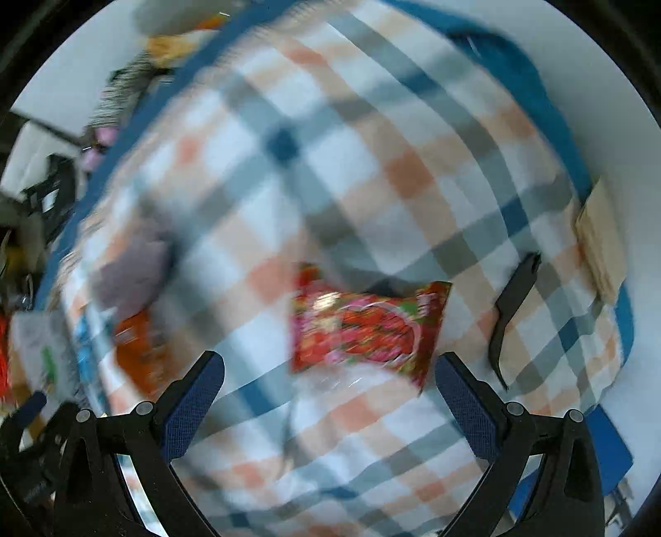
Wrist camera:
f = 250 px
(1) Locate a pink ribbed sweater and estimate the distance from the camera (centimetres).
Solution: no pink ribbed sweater in view
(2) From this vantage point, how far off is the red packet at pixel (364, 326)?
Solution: 15.4 centimeters
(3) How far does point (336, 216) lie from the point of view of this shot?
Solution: 16.0 centimeters
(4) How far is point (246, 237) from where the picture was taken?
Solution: 16.1 centimeters
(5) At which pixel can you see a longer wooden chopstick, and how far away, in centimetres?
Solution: no longer wooden chopstick in view
